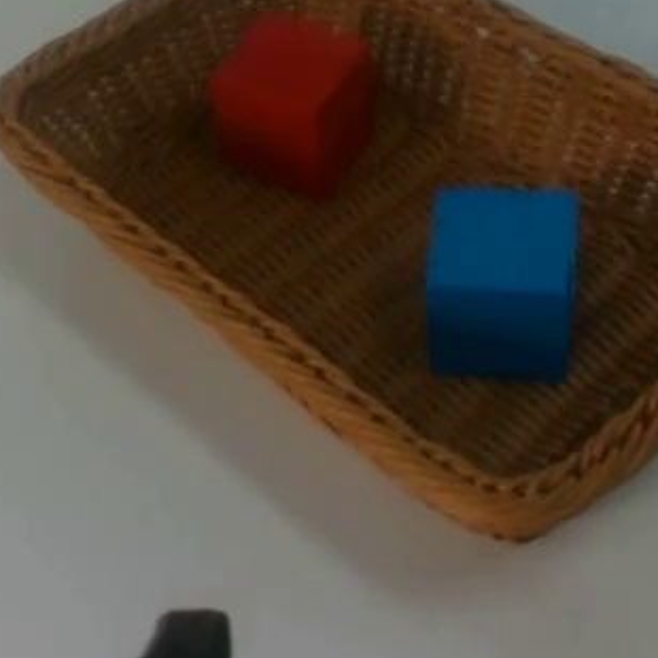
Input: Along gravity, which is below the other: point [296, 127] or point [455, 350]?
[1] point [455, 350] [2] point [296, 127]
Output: [1]
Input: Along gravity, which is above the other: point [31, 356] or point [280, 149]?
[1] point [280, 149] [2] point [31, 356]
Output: [1]
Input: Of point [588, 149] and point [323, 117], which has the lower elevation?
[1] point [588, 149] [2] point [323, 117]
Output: [1]
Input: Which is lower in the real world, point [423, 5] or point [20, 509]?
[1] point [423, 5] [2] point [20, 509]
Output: [2]
